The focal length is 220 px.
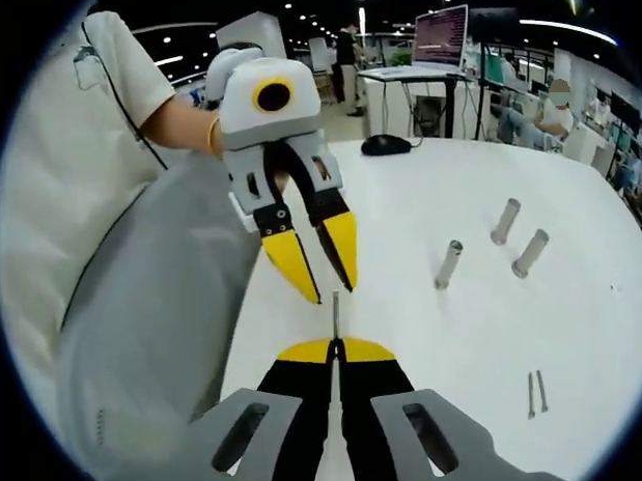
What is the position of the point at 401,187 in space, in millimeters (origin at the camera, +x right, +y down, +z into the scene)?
(133, -89, 339)

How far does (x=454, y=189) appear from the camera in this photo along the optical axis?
0.31m

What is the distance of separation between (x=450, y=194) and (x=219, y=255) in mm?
357

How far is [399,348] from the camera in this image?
6.86 inches

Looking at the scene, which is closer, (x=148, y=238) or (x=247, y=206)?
(x=247, y=206)

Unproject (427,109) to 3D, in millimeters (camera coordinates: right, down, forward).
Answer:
(1164, -1459, 1907)

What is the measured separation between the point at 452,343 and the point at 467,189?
268 millimetres

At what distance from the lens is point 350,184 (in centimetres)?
36.9

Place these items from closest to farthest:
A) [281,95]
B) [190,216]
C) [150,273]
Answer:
[281,95], [150,273], [190,216]

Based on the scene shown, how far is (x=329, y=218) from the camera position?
0.14m

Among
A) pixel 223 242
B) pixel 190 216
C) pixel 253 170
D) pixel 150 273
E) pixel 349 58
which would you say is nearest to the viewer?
pixel 253 170

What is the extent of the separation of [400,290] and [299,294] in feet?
0.36

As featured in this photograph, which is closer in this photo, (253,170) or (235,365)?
(253,170)

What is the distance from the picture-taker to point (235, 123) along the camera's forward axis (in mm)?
129

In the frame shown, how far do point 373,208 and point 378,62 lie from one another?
14.624 feet

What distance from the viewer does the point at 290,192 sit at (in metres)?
0.38

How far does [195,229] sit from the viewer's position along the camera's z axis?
0.25 metres

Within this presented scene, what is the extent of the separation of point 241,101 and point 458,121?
2166mm

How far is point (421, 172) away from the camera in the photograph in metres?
0.36

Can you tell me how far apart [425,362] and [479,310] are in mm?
81

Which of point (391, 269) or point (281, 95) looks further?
point (391, 269)

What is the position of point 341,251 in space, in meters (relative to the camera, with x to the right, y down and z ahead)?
(0.012, 0.006, 0.129)

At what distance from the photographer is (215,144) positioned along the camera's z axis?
7.90 inches
